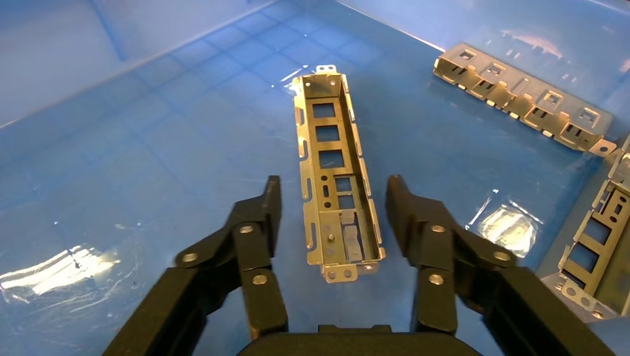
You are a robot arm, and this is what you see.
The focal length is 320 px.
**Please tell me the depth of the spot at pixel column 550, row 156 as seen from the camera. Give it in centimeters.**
Roughly 22.7 centimeters.

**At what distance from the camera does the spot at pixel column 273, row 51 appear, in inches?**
I'd say 11.0 inches.

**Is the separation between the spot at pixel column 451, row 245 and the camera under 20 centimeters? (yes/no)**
Yes

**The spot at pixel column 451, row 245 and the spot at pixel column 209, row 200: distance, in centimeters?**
My estimate is 14.2 centimeters.

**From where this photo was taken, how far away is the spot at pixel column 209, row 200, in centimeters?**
19.7 centimeters from the camera.

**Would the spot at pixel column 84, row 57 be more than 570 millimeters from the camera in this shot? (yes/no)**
No

